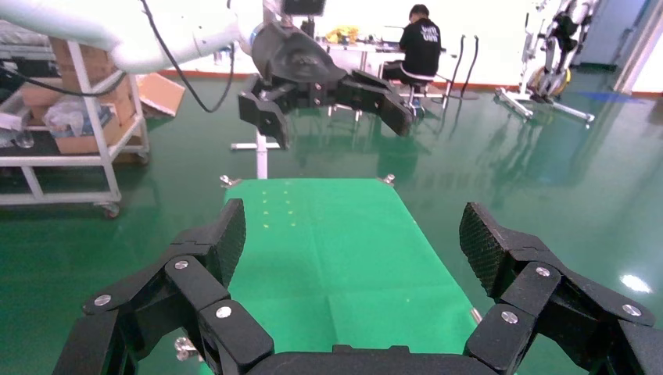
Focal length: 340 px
measured depth of pixel (293,335): 2.3 feet.
proximity winner pixel (213,176) vs pixel (199,125): Pixel (213,176).
lens-to-pixel (623,239) distance: 7.5 feet.
pixel (203,168) or pixel (259,269) farther away: Pixel (203,168).
pixel (213,176) distance from pixel (259,269): 5.7 feet.
